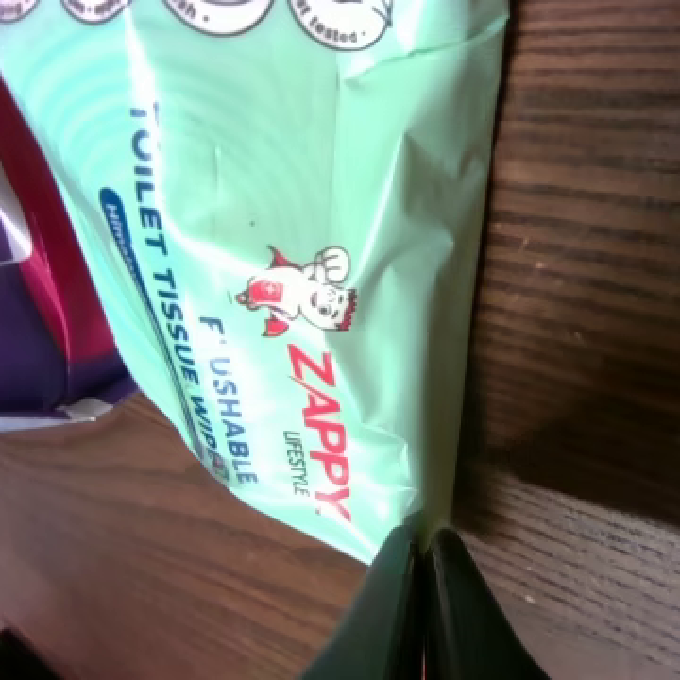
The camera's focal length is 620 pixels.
To land the fingertips on the packet at (265, 129), translate the gripper 0.8 inches to the left, 2.5 inches up and 0.5 inches forward.
